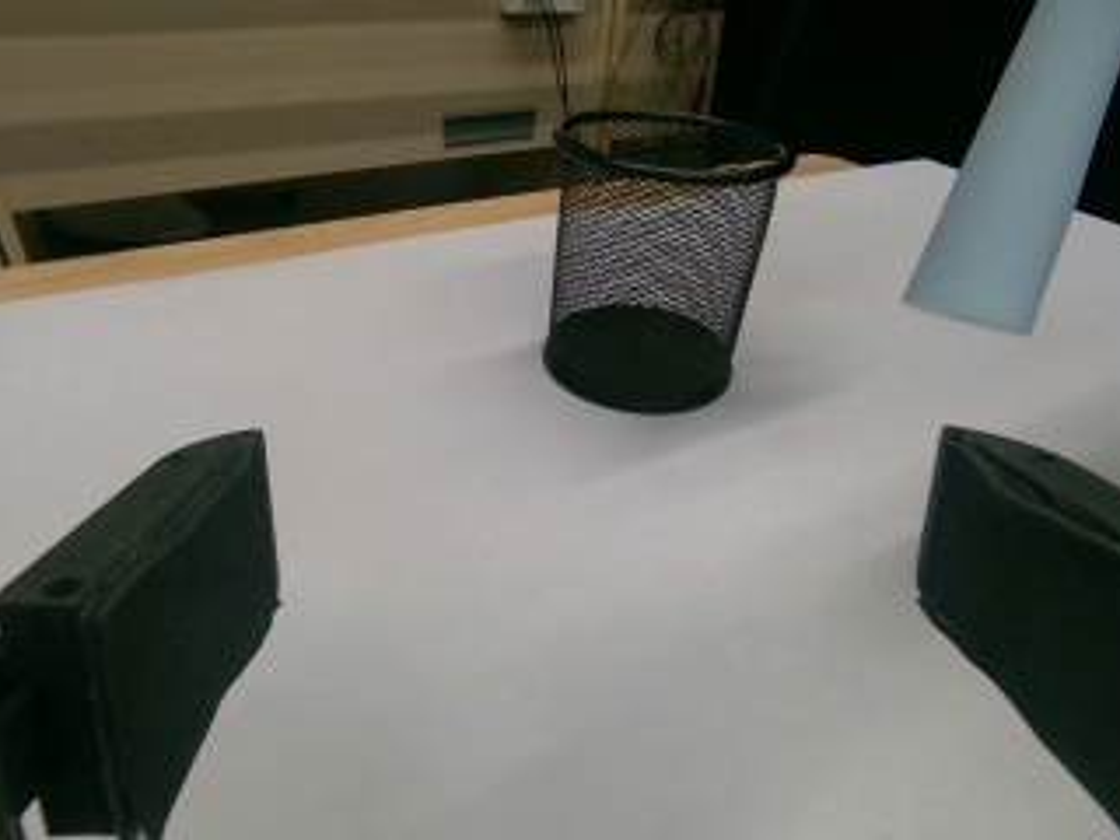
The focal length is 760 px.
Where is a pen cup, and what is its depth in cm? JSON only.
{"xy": [670, 176], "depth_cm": 25.4}
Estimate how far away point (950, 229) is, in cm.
19.1
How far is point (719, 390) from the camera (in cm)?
31.8
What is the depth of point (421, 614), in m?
0.219
